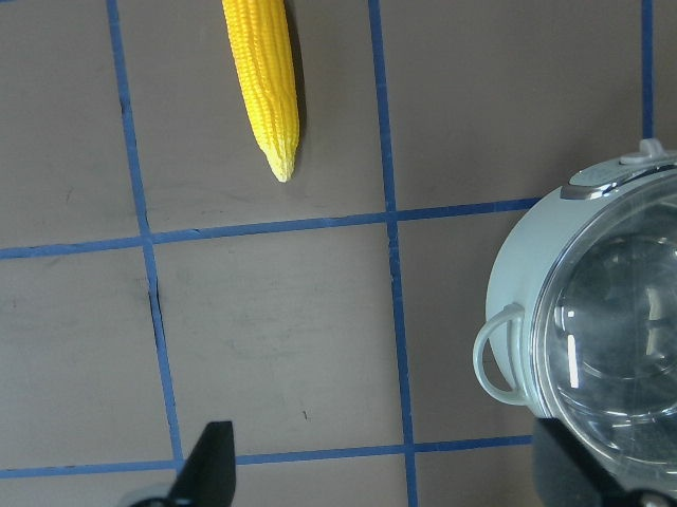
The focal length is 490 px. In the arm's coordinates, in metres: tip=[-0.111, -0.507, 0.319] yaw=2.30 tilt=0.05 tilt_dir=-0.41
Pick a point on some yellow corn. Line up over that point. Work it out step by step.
Yellow corn: pixel (257, 21)
Spot straight below the gripper: (369, 272)
Offset right in the image ≈ -0.091 m
Offset up in the image ≈ 0.218 m
Image right, in the arm's axes = (cos(yaw), sin(yaw)) = (cos(2.30), sin(2.30)) = (-0.666, 0.746)
Image up, in the arm's axes = (-sin(yaw), cos(yaw)) = (-0.746, -0.666)
Move = offset right * image right + offset up * image up = -0.091 * (-0.666, 0.746) + 0.218 * (-0.746, -0.666) = (-0.102, -0.213) m
New position = tip + move = (-0.111, -0.507) + (-0.102, -0.213) = (-0.213, -0.720) m
Distance to move = sqrt((-0.102)^2 + (-0.213)^2) = 0.236 m
Lined up before the move (within 0.02 m)? 0.236 >= 0.02, so no
